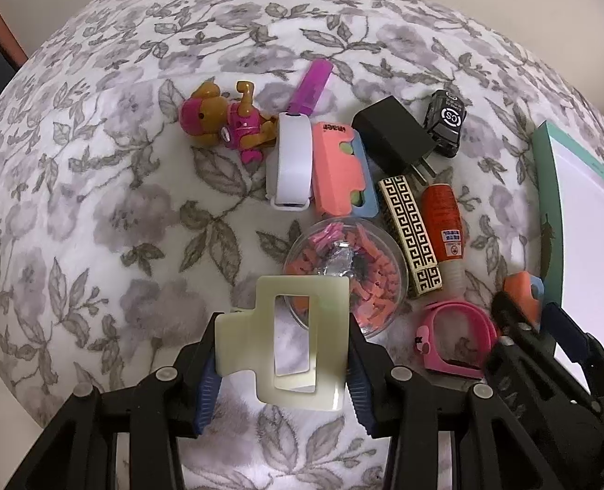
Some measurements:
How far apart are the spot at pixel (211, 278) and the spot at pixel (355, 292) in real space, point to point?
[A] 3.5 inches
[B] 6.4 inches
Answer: [A]
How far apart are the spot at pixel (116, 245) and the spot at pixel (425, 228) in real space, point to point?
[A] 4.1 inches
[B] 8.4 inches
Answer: [B]
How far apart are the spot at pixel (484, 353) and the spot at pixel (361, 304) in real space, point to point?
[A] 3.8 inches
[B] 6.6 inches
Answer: [A]
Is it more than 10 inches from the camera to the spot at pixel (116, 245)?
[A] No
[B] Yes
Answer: [A]
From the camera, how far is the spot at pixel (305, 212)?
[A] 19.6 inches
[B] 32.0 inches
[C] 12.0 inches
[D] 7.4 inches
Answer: [D]
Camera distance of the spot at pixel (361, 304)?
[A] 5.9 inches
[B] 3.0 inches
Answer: [A]
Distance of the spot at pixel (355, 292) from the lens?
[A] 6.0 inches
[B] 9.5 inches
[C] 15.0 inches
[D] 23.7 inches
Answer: [A]
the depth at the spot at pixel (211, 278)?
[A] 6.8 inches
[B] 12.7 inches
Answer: [A]
